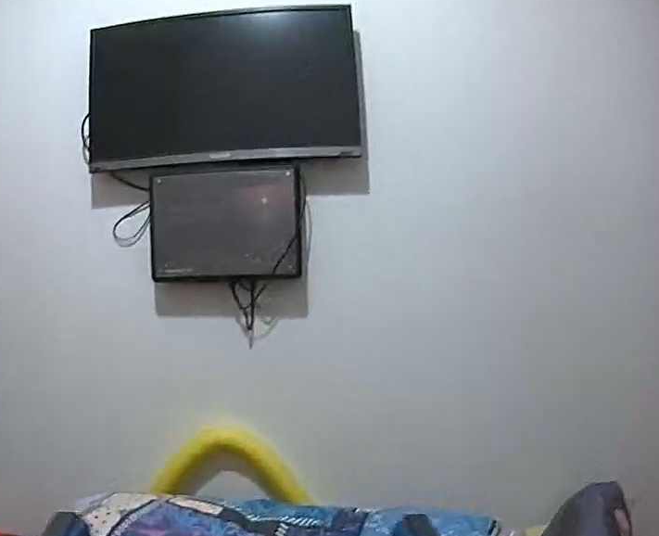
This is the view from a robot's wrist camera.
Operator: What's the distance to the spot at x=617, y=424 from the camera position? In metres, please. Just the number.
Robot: 1.529
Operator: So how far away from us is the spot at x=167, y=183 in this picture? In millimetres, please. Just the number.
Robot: 1430
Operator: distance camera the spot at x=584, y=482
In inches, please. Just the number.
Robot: 60.2
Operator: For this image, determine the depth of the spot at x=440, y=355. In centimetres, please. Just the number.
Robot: 151.9
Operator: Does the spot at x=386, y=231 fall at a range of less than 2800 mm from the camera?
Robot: Yes.
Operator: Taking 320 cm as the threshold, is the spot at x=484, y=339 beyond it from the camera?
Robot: No.
